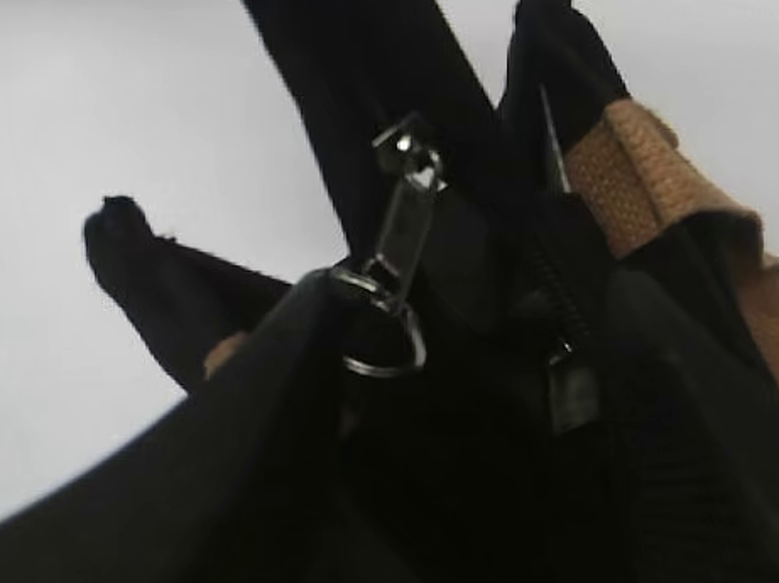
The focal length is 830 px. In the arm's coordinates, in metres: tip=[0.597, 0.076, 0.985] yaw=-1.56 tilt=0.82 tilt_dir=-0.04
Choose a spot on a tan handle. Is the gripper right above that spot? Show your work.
Tan handle: pixel (663, 174)
Spot straight below the gripper: (435, 449)
Error right in the picture: about 0.032 m
Error up in the picture: about 0.030 m
Picture right, in the arm's axes = (cos(yaw), sin(yaw)) = (cos(-1.56), sin(-1.56)) = (0.011, -1.000)
Picture up, in the arm's axes = (-sin(yaw), cos(yaw)) = (1.000, 0.011)
Move = error right * picture right + error up * picture up = 0.032 * (0.011, -1.000) + 0.030 * (1.000, 0.011) = (0.030, -0.032) m
Target = tip + move = (0.597, 0.076) + (0.030, -0.032) = (0.627, 0.044) m
Distance to move = sqrt(0.030^2 + (-0.032)^2) = 0.044 m
Lined up (within 0.02 m)? 0.044 >= 0.02, so no
